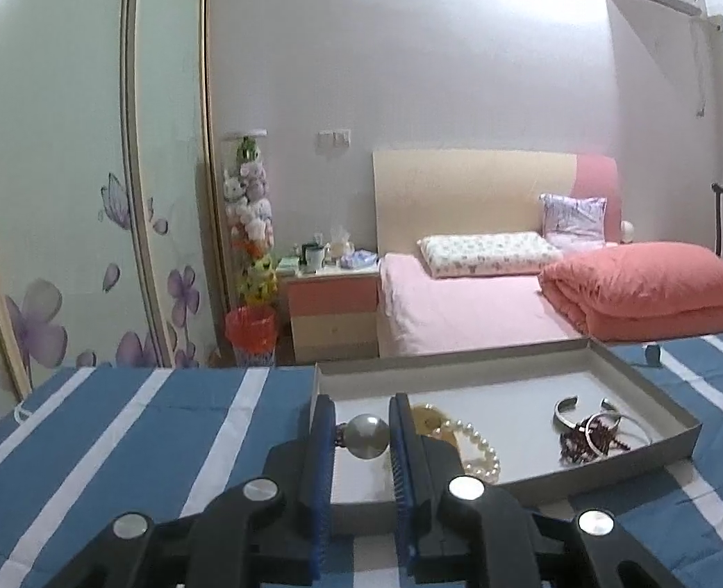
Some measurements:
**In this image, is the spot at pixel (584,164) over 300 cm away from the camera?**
Nope.

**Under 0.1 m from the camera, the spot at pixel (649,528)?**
Nope.

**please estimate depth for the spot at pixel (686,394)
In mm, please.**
The depth is 362 mm.

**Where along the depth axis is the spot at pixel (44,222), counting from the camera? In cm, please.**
Depth: 87.9 cm.

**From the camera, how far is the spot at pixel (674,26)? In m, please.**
About 1.903 m from the camera.

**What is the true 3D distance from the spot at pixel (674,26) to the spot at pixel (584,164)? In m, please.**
Estimated: 1.447 m.

